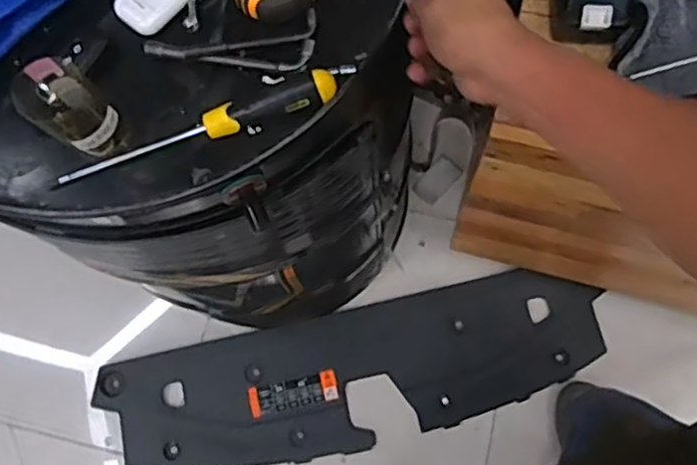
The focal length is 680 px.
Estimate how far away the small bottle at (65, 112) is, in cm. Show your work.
Edge pixels: (16, 74), (114, 147)
Real size ≈ 9.7 cm
Size in the image = √((114 − 16)² + (147 − 74)²) = 122 px
Distance = focal length × real size / size in the image = 680 × 9.7 / 122 = 54.1 cm
